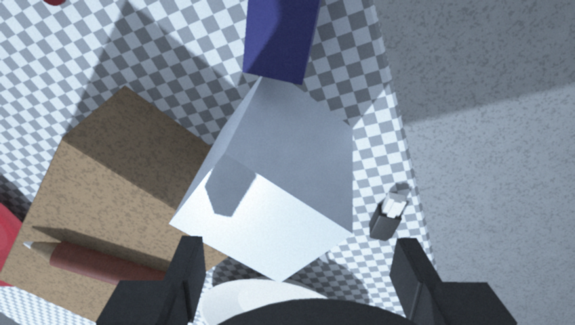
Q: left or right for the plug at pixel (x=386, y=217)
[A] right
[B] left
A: [A]
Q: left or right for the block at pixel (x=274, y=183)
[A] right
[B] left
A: [B]
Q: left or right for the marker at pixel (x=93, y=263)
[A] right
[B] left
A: [B]
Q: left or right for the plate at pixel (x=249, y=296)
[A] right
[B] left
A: [B]
